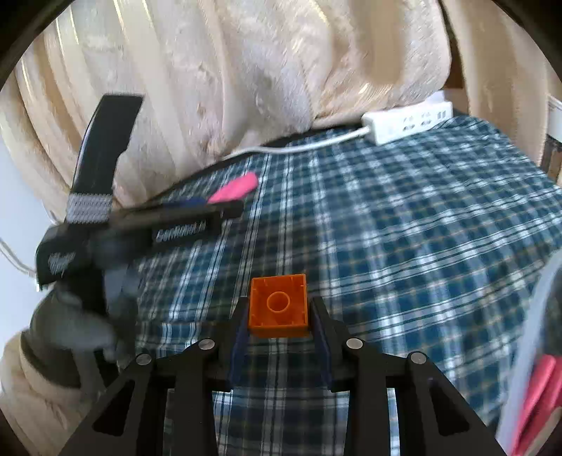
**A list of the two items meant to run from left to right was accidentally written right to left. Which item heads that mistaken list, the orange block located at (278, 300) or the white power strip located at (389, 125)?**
the white power strip

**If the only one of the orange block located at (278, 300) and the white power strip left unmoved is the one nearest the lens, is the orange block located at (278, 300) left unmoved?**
yes

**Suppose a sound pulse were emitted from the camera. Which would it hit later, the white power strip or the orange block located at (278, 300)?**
the white power strip

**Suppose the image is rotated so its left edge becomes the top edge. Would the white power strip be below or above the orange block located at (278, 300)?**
below

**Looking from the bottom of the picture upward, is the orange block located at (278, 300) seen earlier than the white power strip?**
yes

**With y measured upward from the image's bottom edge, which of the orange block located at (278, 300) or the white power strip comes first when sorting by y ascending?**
the orange block

